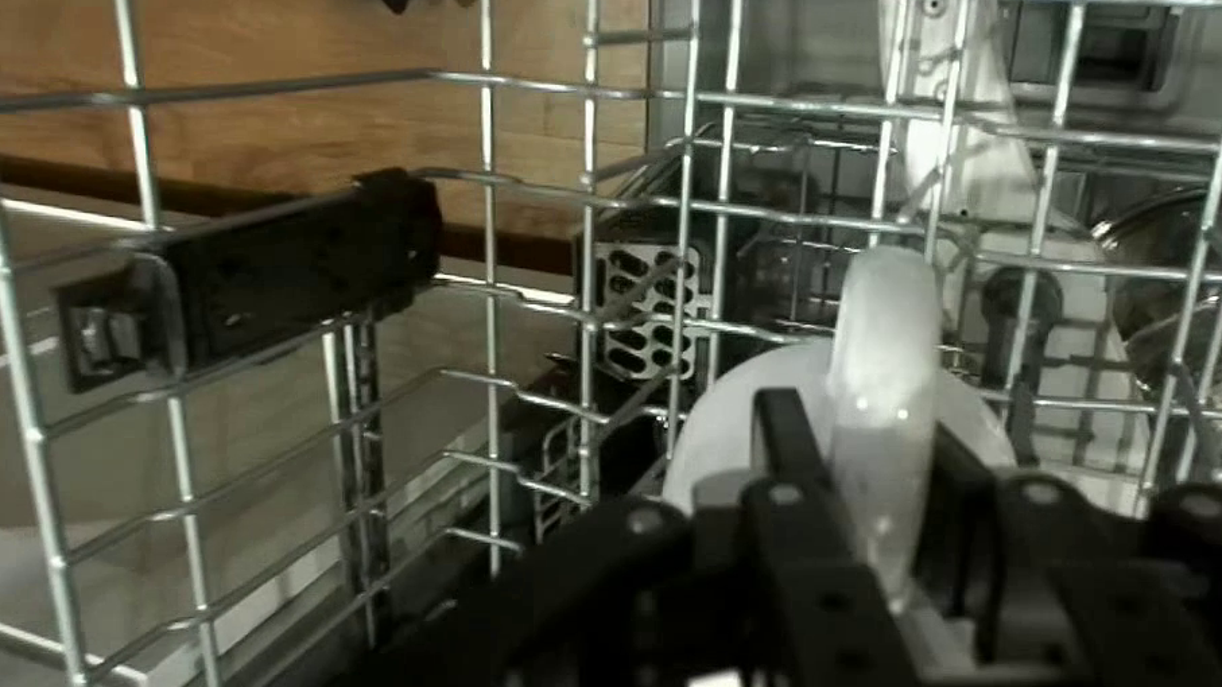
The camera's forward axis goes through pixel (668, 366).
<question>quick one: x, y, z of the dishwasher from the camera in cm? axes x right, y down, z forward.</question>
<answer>(11.0, -9.9, 35.4)</answer>
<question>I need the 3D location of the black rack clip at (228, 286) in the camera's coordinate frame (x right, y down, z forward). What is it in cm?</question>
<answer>(-14.1, -2.5, 31.6)</answer>
